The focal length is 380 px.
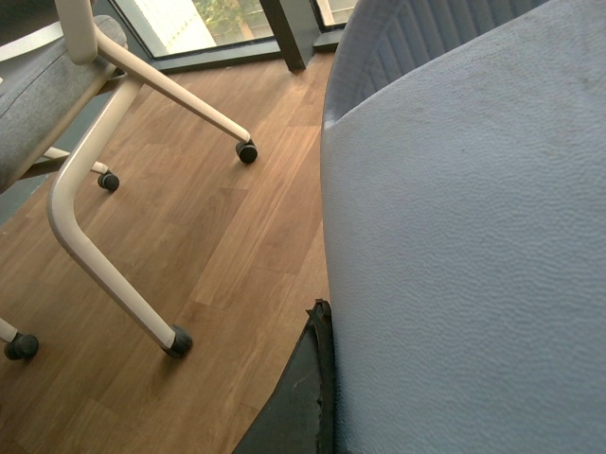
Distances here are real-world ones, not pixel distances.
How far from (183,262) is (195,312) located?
0.152m

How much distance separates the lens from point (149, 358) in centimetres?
78.5

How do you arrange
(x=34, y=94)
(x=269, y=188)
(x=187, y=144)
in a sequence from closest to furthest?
(x=34, y=94)
(x=269, y=188)
(x=187, y=144)

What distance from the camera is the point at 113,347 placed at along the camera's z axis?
84.1 cm

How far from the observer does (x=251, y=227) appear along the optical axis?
0.882 m

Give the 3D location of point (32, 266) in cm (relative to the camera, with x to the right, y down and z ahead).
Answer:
(-83.8, 10.6, 116.0)

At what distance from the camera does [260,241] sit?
0.846m

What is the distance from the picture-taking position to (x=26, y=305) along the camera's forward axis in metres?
1.053

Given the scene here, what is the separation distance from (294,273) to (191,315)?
0.237 metres

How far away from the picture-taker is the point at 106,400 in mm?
764

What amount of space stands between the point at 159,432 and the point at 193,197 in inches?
22.93

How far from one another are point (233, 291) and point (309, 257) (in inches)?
6.93

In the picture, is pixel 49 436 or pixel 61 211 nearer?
pixel 61 211

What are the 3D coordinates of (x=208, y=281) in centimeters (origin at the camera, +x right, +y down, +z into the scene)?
(-20.7, 10.9, 83.3)

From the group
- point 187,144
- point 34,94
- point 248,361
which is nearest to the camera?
point 34,94

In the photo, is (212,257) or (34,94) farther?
(212,257)

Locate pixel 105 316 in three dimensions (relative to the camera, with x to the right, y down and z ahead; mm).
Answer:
(-479, 205, 910)

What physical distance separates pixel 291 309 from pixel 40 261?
0.909m

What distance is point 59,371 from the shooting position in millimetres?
860

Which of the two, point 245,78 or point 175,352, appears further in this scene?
point 245,78

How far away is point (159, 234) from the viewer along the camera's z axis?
99.5cm

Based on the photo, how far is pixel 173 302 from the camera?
83.3 cm

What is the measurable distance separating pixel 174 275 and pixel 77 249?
1.090 ft
